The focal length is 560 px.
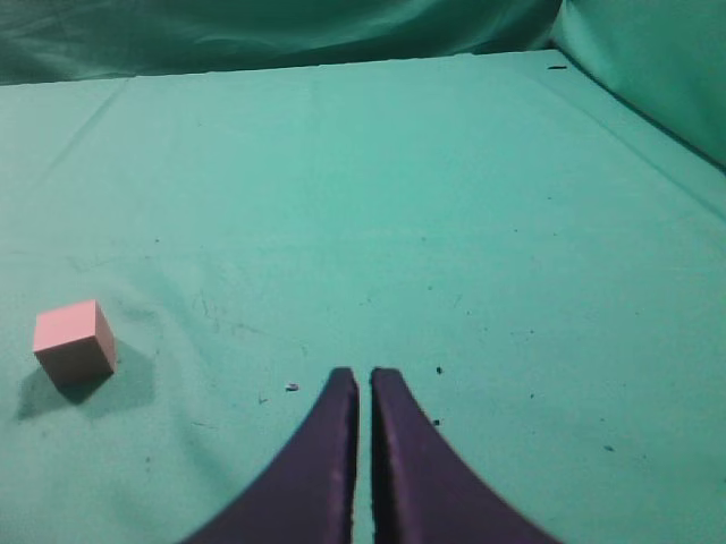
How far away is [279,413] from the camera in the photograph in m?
0.271

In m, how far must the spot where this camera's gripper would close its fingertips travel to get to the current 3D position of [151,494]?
0.170

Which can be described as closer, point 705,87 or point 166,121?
point 705,87

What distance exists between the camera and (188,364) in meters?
0.300

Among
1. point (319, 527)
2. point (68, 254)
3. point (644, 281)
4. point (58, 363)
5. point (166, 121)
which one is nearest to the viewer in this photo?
point (319, 527)

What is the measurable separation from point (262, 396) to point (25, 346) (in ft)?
0.489

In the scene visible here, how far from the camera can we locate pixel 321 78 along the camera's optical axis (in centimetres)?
63.3

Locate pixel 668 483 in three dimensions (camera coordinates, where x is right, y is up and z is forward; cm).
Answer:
(12.5, -9.6, 23.2)

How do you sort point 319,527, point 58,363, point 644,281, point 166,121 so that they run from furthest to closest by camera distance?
1. point 166,121
2. point 644,281
3. point 58,363
4. point 319,527

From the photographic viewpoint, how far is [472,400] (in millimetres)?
270

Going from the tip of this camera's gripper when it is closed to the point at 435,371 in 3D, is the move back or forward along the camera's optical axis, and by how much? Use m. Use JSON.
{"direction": "forward", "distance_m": 0.165}

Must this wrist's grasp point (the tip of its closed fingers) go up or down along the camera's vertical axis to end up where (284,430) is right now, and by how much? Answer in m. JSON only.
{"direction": "down", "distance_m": 0.059}

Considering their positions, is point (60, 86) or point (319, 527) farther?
point (60, 86)

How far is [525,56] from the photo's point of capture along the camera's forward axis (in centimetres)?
64.1

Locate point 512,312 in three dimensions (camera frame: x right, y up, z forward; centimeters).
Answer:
(8.3, -3.5, 31.7)

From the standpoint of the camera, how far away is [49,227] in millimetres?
420

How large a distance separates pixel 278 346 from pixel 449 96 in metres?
0.360

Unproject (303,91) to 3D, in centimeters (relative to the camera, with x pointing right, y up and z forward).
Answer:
(-6.8, 17.5, 60.8)

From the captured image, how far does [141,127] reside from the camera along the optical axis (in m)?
0.556

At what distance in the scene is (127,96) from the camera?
0.627 meters

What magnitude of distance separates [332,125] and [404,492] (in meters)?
0.486

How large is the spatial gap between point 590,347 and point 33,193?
0.438 meters

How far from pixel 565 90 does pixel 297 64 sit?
1.057 ft

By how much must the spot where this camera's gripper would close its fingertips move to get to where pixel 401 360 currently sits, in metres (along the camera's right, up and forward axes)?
(0.020, -0.032, 0.172)

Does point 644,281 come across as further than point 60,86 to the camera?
No

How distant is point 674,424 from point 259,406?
0.634 feet

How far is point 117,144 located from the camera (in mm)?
528
